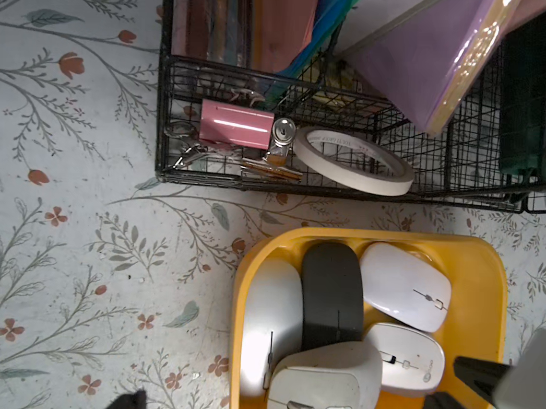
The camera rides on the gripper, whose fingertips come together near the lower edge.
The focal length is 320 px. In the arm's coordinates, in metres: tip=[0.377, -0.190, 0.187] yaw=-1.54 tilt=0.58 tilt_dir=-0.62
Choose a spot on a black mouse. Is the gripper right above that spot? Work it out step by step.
Black mouse: pixel (333, 292)
Going straight down, the gripper lands at: (198, 291)
Gap right in the image: about 0.105 m
Gap up in the image: about -0.003 m
Image right, in the arm's axes = (cos(yaw), sin(yaw)) = (cos(-1.54), sin(-1.54)) = (0.031, -1.000)
Image up, in the arm's axes = (-sin(yaw), cos(yaw)) = (1.000, 0.031)
Move = gap right * image right + gap up * image up = 0.105 * (0.031, -1.000) + (-0.003) * (1.000, 0.031) = (0.000, -0.105) m
Goal = tip + move = (0.377, -0.190) + (0.000, -0.105) = (0.377, -0.295) m
Length of the move = sqrt(0.000^2 + (-0.105)^2) = 0.105 m
Lined up (within 0.02 m)? 0.105 >= 0.02, so no
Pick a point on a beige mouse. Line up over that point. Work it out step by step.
Beige mouse: pixel (323, 387)
Going straight down, the gripper lands at: (198, 291)
Gap right in the image: about 0.078 m
Gap up in the image: about -0.059 m
Image right, in the arm's axes = (cos(yaw), sin(yaw)) = (cos(-1.54), sin(-1.54)) = (0.031, -1.000)
Image up, in the arm's axes = (-sin(yaw), cos(yaw)) = (1.000, 0.031)
Move = gap right * image right + gap up * image up = 0.078 * (0.031, -1.000) + (-0.059) * (1.000, 0.031) = (-0.057, -0.080) m
Goal = tip + move = (0.377, -0.190) + (-0.057, -0.080) = (0.320, -0.270) m
Length of the move = sqrt((-0.057)^2 + (-0.080)^2) = 0.098 m
Already lined up (within 0.02 m)? 0.098 >= 0.02, so no
